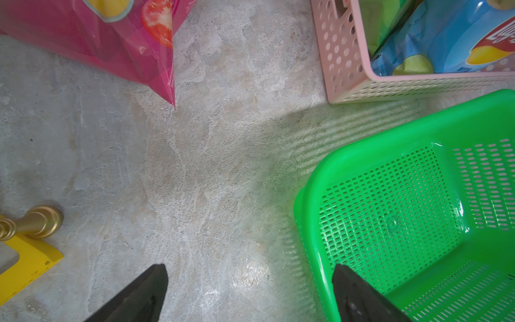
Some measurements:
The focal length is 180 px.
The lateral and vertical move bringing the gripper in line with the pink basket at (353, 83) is 13 centimeters to the right and 7 centimeters up.
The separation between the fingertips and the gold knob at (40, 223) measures 21 centimeters.
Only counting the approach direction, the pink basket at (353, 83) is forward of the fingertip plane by 18 centimeters.
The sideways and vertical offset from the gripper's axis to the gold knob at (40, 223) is 20 centimeters to the left and 3 centimeters down.
